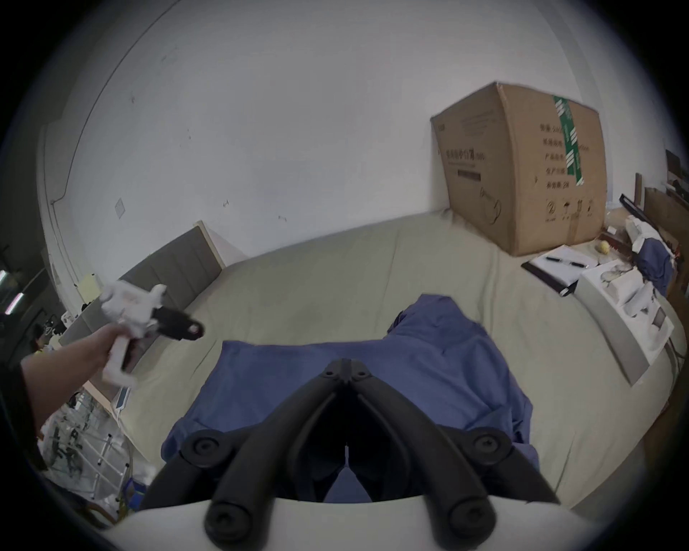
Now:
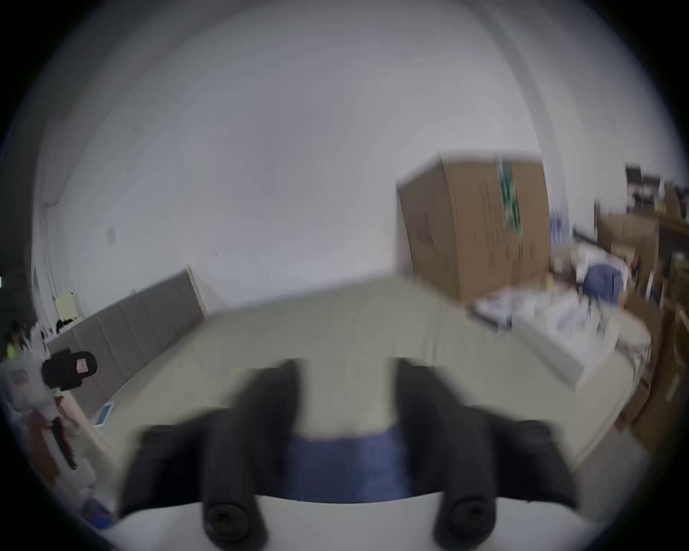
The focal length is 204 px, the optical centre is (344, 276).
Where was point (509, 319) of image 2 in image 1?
[574, 282]
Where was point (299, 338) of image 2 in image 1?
[321, 291]
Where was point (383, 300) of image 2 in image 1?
[420, 246]
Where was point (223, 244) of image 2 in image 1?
[235, 190]
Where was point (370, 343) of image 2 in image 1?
[408, 300]
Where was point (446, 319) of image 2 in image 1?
[498, 275]
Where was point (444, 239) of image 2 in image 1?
[499, 176]
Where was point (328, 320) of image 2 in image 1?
[356, 268]
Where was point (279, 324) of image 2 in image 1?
[299, 273]
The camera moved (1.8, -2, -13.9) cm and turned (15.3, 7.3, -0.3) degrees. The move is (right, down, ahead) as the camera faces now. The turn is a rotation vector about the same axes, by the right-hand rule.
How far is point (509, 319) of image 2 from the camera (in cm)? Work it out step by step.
In image 1: (574, 282)
Lens distortion: too large to triangulate
Depth ~ 48.5 cm
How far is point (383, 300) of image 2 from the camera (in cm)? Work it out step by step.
In image 1: (420, 246)
Lens distortion: small
Without the rotation = (420, 246) rotated by (-15.3, -7.3, 0.3) degrees = (391, 301)
Shift in x = 391 - 383 = 8 px, too small to triangulate
Depth ~ 93.8 cm
